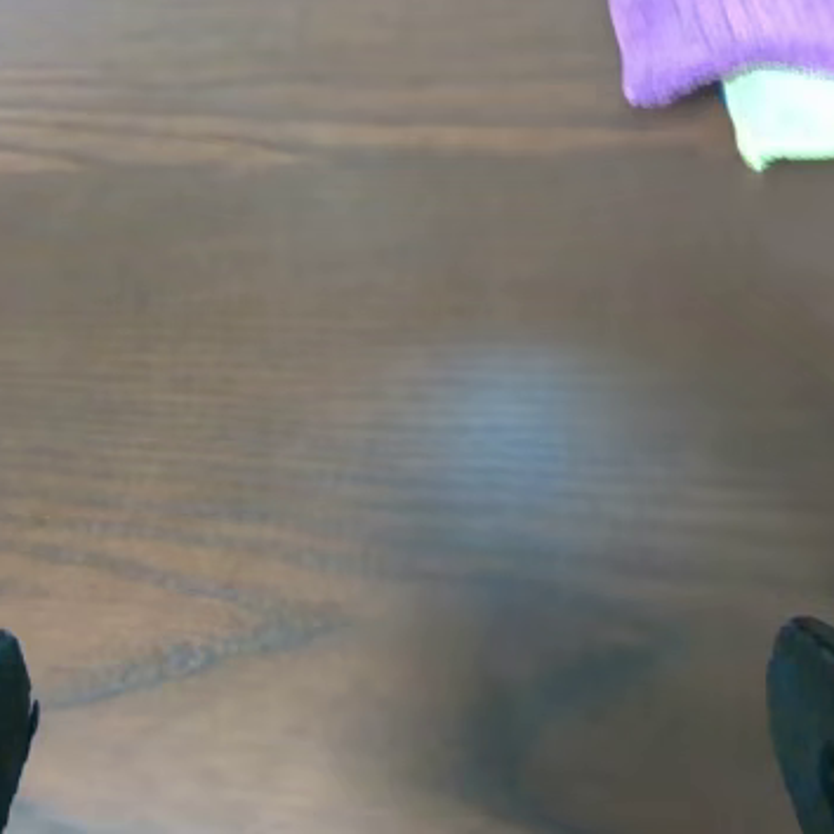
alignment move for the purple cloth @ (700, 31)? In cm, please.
11.7 centimetres right, then 8.1 centimetres up
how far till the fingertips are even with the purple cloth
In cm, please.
24.5 centimetres
